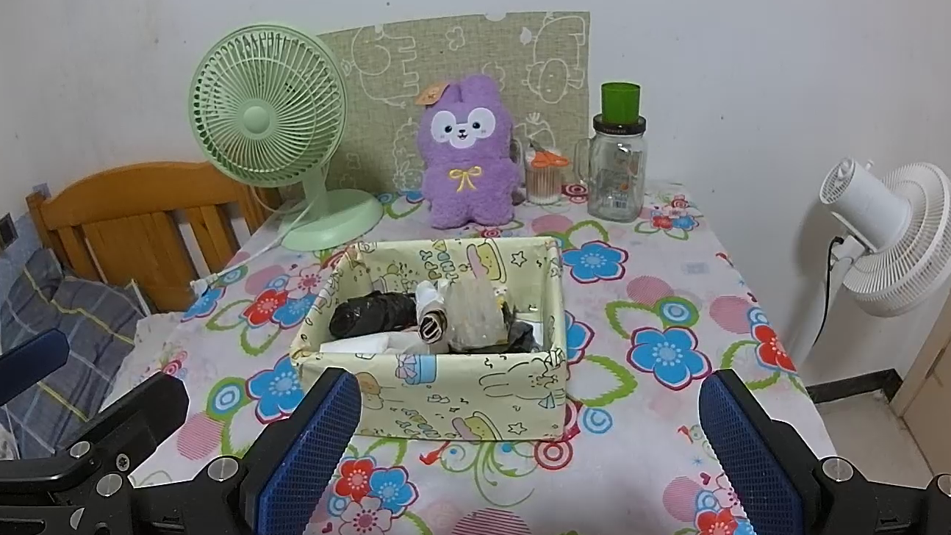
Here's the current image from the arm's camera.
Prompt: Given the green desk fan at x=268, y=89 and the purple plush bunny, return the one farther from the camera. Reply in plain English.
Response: That would be the purple plush bunny.

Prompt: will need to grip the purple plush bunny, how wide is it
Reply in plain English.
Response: It's about 12.3 centimetres across.

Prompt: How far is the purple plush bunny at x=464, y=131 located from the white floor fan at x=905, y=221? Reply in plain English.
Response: Estimated: 72.0 centimetres.

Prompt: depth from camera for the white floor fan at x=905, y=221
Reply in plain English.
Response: Around 55.3 centimetres.

